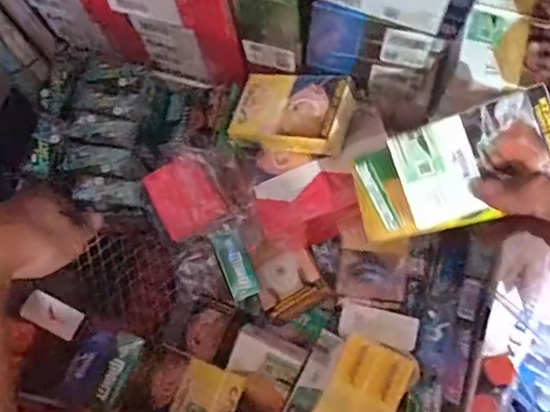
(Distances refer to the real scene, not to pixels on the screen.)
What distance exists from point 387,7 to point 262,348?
260mm

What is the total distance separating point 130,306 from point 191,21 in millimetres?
271

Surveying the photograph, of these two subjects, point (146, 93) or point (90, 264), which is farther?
point (90, 264)

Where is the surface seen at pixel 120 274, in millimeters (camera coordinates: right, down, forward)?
(-147, 66, 528)

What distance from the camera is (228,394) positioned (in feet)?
1.310

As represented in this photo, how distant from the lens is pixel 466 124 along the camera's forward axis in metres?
0.295

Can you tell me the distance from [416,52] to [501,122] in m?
0.097

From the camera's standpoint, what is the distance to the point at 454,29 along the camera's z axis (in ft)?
1.049

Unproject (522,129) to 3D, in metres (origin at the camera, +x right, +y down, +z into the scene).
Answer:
(0.132, -0.041, 0.286)

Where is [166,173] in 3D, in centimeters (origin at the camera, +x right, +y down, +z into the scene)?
(-8.3, -2.5, 42.3)

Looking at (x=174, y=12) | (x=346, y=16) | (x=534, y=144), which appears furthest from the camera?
(x=174, y=12)

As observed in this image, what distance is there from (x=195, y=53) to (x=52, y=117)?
0.417 feet

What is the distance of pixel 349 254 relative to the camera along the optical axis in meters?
0.435

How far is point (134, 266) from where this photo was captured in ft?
1.744

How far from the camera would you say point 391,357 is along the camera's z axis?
14.27 inches

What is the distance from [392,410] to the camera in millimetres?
355

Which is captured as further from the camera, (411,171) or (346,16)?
(346,16)

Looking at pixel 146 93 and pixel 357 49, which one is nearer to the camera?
pixel 357 49

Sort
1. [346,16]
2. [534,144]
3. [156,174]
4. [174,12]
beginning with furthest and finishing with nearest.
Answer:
1. [156,174]
2. [174,12]
3. [346,16]
4. [534,144]

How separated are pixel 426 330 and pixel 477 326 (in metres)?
0.064

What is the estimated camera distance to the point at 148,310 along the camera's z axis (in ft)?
1.705

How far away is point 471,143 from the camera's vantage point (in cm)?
29.4

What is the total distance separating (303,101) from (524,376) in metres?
0.748
